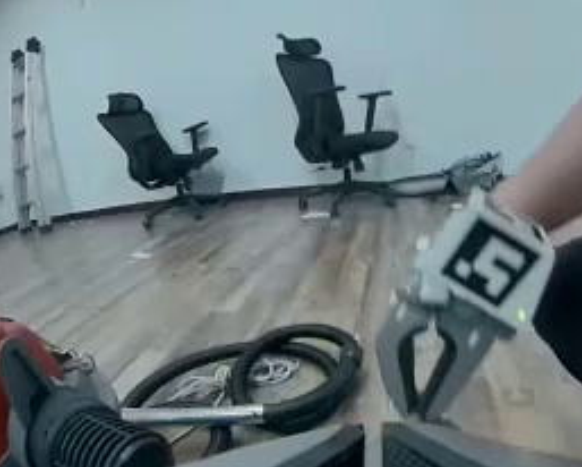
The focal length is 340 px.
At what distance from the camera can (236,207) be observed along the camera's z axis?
278.0 centimetres

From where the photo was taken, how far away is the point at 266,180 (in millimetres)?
2928

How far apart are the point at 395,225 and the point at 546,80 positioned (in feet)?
5.836

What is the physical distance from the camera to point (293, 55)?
2.241 metres

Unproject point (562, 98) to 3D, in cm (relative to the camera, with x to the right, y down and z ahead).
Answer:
(202.5, -110.3, 204.4)

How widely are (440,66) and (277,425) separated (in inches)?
101.19

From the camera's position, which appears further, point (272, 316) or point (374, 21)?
point (374, 21)

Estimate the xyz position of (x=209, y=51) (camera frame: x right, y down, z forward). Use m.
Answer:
(-0.707, -1.493, 2.718)

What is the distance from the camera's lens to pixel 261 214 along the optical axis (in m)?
2.447

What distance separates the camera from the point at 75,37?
301.8cm

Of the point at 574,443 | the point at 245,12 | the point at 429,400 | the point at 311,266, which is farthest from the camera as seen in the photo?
the point at 245,12

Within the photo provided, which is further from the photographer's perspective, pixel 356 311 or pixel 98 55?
pixel 98 55

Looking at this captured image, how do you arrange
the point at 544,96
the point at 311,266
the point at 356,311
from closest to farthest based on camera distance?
1. the point at 356,311
2. the point at 311,266
3. the point at 544,96

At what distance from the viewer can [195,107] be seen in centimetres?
289.6

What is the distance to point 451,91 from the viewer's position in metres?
2.299

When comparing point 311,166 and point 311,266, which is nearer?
point 311,266

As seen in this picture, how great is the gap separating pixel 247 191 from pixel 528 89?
7.943 feet

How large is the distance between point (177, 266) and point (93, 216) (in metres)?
2.464

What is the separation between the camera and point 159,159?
265.6 centimetres

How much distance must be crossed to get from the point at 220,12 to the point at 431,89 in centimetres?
178.8

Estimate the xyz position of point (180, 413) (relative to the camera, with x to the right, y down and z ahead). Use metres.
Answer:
(-0.231, 0.350, 0.633)

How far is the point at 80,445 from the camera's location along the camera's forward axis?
0.529ft

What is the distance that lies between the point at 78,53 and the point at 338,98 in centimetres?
261.9
